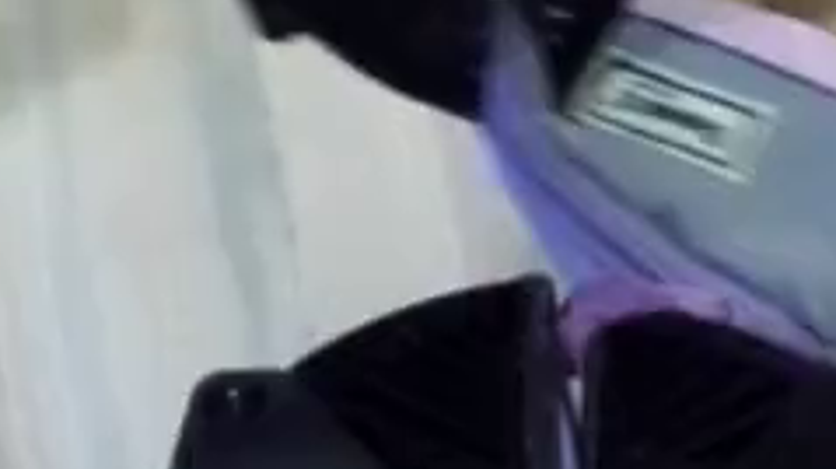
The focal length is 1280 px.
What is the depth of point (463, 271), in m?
0.34
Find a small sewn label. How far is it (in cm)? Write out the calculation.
Location: (645, 103)
Edge pixels: (588, 81), (765, 148)
Span in pixels = √((765 − 588)² + (148 − 81)²) = 189 px
Actual span ≈ 4.0 cm
Depth = focal length × actual span ÷ span in pixels = 1280 × 4.0 ÷ 189 = 27.1 cm
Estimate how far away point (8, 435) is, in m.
0.37
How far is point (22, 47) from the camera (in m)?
0.38
